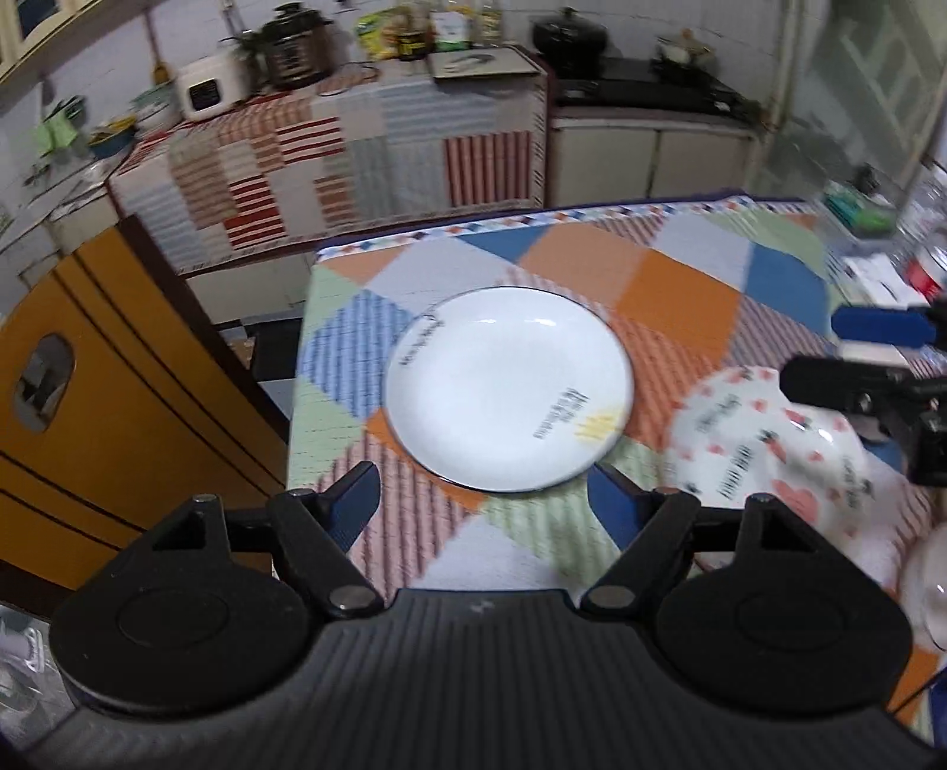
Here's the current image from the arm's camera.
The span of the white plate from edge to edge is 0.201m.
The patchwork tablecloth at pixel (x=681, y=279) sits 0.455m from the camera.
The white plate lies at roughly 0.374m from the camera.
